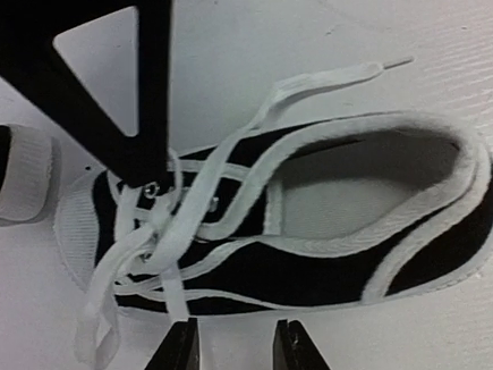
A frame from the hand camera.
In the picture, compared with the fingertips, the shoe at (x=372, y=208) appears higher.
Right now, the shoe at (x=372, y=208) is 84 mm from the gripper tips.
